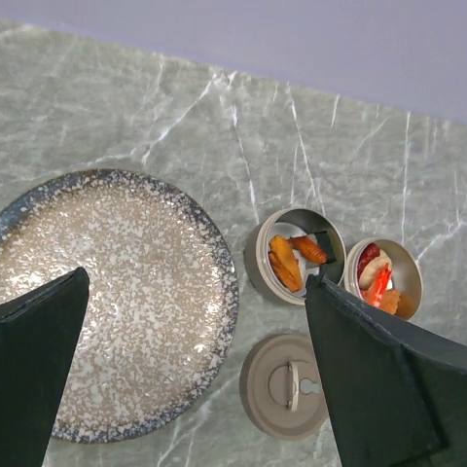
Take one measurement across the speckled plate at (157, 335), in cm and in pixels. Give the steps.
True span ≈ 27.0 cm
Edges: (31, 191), (190, 405)
Span in the image = √((190 - 31)² + (405 - 191)²) = 267 px
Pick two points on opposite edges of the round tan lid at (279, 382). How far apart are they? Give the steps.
True span ≈ 11.3 cm
Edges: (269, 337), (292, 439)
Span in the image = √((292 - 269)² + (439 - 337)²) = 105 px
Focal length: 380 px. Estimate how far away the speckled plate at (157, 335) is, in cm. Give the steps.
Distance from the camera = focal length × true span / span in the image = 380 × 27.0 / 267 = 38.4 cm
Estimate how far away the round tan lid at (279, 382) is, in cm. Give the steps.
Distance from the camera = focal length × true span / span in the image = 380 × 11.3 / 105 = 40.9 cm
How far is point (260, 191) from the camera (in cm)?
50.3
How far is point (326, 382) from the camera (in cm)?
12.3
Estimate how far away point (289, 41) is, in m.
0.50
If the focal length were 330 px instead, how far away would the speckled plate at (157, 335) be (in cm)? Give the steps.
Distance from the camera = focal length × true span / span in the image = 330 × 27.0 / 267 = 33.4 cm
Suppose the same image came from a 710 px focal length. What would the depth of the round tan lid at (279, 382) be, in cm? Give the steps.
Distance from the camera = focal length × true span / span in the image = 710 × 11.3 / 105 = 76.4 cm
